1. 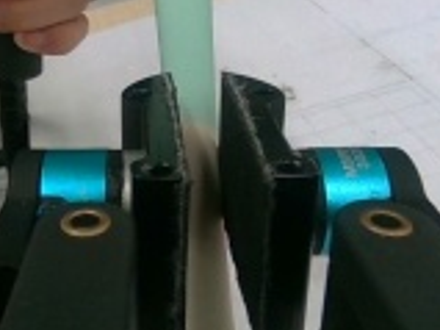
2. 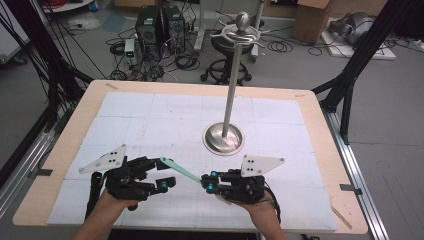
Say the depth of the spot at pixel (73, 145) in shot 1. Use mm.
Estimated at 383 millimeters.
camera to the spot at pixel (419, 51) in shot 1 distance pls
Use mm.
Estimated at 429 millimeters.
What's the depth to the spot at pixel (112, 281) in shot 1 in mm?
Around 59 millimeters.
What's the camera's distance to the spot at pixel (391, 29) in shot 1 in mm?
458 millimeters.
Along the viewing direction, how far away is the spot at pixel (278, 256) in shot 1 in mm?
The spot at pixel (278, 256) in shot 1 sits about 79 millimeters away.
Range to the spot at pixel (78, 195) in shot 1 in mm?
The camera is 81 millimeters from the spot at pixel (78, 195) in shot 1.
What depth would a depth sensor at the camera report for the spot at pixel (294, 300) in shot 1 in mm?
The spot at pixel (294, 300) in shot 1 sits about 82 millimeters away.
